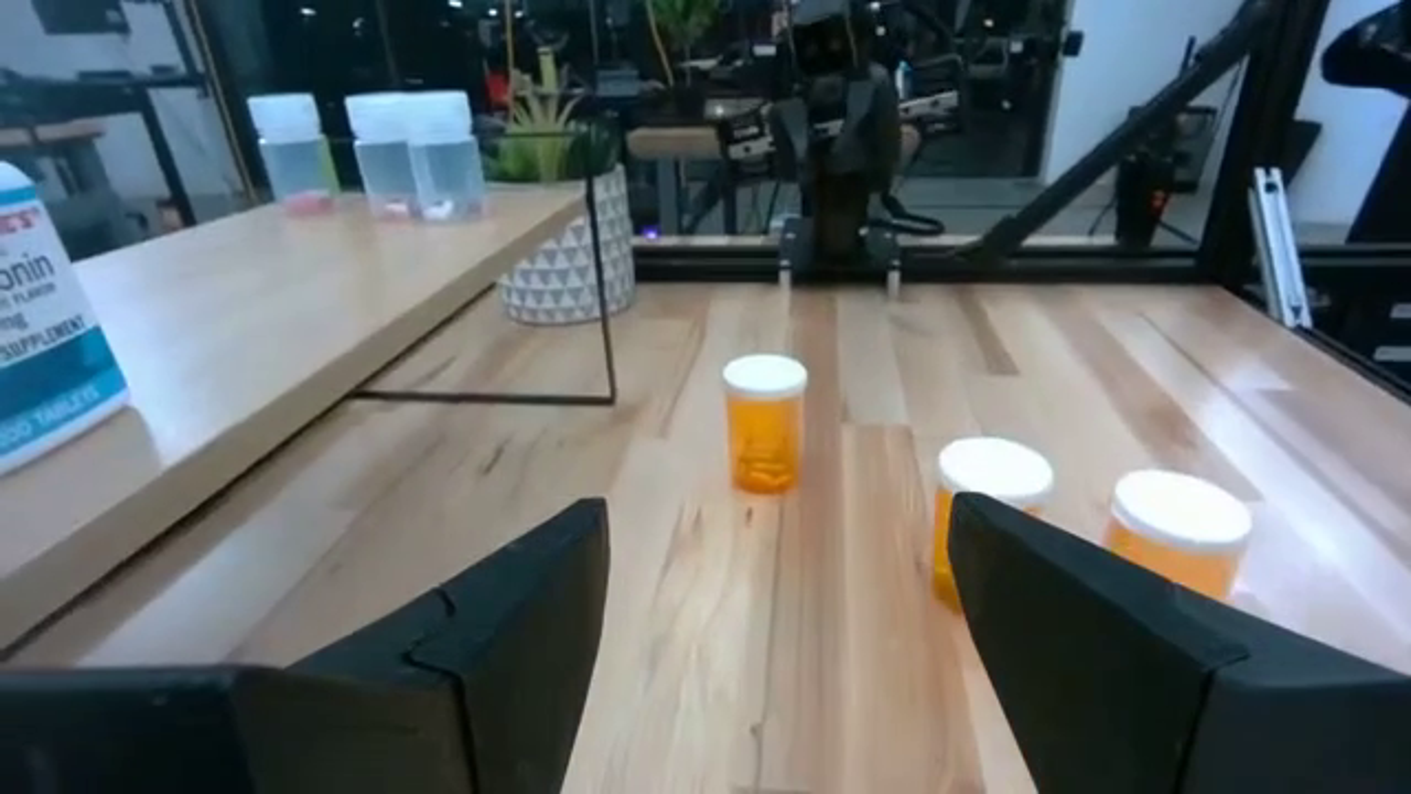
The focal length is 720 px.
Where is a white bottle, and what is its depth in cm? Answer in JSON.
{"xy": [444, 144], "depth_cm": 35.7}
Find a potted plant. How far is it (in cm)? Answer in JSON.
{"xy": [552, 151], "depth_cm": 60.1}
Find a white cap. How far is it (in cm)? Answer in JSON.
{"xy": [993, 466], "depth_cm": 29.3}
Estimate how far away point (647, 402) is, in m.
0.505
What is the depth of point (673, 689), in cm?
28.1
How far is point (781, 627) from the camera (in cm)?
30.8
